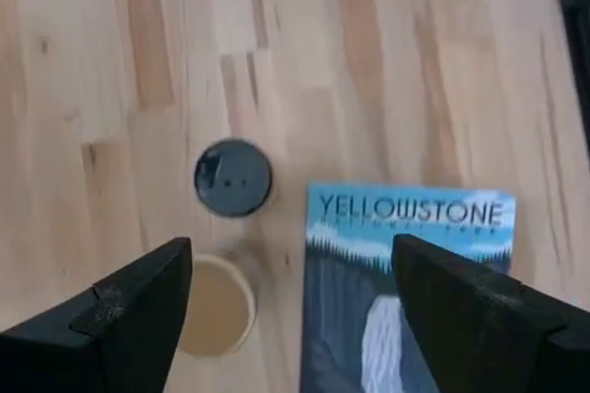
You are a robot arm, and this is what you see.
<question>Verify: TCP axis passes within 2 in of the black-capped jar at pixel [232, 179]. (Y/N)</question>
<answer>Y</answer>
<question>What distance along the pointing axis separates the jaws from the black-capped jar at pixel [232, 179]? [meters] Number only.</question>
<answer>0.114</answer>
